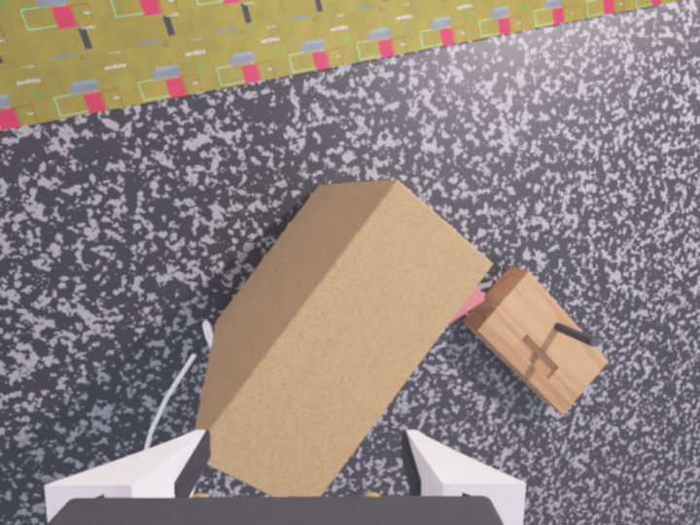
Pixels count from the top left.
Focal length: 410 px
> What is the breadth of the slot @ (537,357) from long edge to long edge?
Roughly 2 centimetres
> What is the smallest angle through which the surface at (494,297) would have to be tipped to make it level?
Roughly 90°
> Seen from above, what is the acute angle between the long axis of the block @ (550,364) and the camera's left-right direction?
Roughly 44°
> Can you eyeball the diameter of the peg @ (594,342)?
Roughly 1 centimetre
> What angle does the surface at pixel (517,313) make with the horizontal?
Roughly 0°
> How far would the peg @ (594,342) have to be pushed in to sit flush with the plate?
Roughly 5 centimetres
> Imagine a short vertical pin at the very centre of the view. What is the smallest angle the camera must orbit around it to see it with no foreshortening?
Roughly 72°
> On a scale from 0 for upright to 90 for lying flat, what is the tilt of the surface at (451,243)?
Roughly 90°
